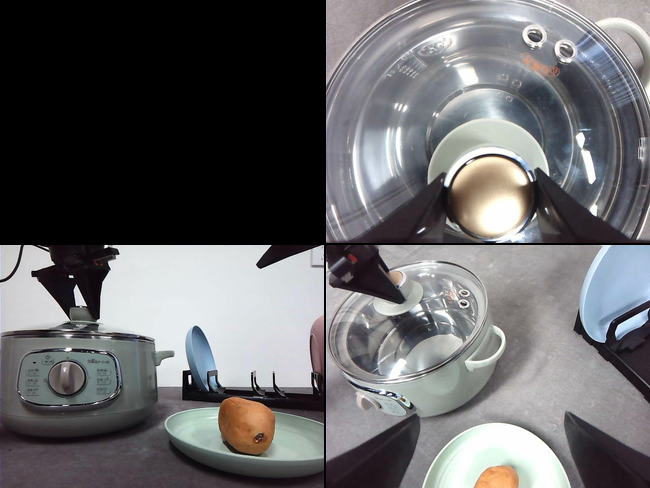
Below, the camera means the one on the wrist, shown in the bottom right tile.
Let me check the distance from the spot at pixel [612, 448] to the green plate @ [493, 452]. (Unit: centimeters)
28.4
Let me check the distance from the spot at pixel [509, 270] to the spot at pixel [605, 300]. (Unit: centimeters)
28.5
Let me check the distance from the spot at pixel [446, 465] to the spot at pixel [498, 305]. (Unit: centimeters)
35.1
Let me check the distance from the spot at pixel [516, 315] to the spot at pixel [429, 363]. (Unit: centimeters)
21.8
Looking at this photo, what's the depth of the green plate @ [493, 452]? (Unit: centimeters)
34.8
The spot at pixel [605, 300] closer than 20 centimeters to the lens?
no
